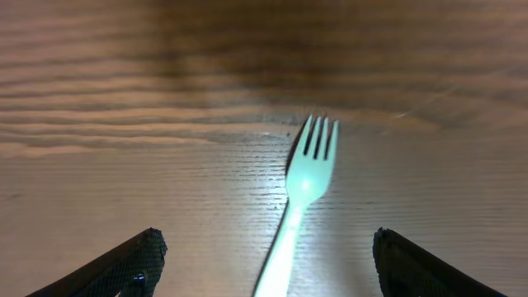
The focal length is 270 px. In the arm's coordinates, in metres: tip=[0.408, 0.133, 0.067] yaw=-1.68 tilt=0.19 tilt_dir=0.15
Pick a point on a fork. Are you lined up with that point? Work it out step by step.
Fork: pixel (301, 191)
Spot straight below the gripper: (271, 168)
Gap right in the image ≈ 0.018 m
Gap up in the image ≈ -0.010 m
Image right, in the arm's axes = (cos(yaw), sin(yaw)) = (cos(-1.68), sin(-1.68)) = (-0.109, -0.994)
Image up, in the arm's axes = (-sin(yaw), cos(yaw)) = (0.994, -0.109)
Move = gap right × image right + gap up × image up = 0.018 × (-0.109, -0.994) + (-0.010) × (0.994, -0.109) = (-0.012, -0.017) m
Target = tip + move = (0.408, 0.133) + (-0.012, -0.017) = (0.396, 0.116) m
Distance to move = √((-0.012)² + (-0.017)²) = 0.021 m
Lined up (within 0.02 m)? 0.021 ≥ 0.02, so no
